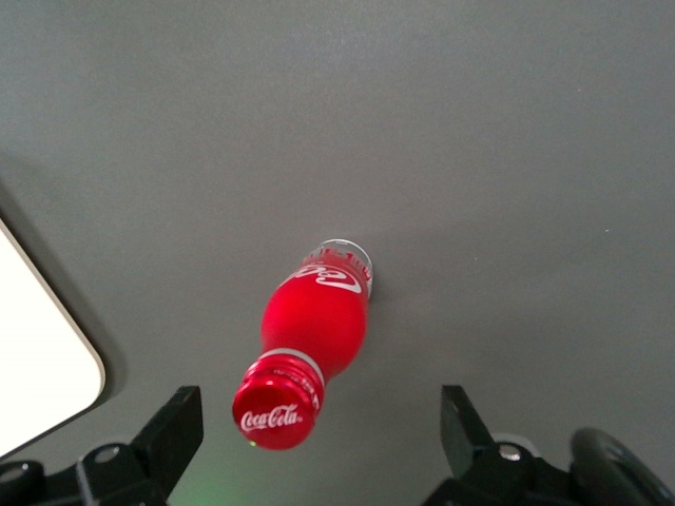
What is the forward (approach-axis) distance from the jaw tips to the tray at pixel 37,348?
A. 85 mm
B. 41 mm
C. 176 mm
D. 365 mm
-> C
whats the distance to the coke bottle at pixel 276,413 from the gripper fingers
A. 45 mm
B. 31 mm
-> B
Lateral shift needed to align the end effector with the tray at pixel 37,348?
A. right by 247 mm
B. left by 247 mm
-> B
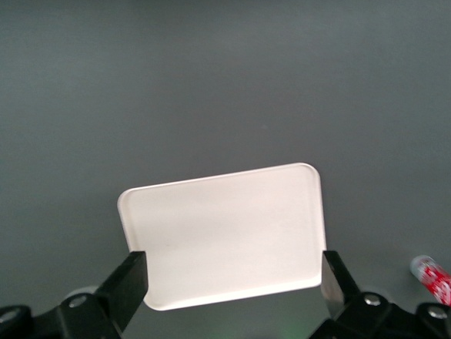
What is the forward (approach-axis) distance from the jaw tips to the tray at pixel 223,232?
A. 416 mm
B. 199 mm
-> A
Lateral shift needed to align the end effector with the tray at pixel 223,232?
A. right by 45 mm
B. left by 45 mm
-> B
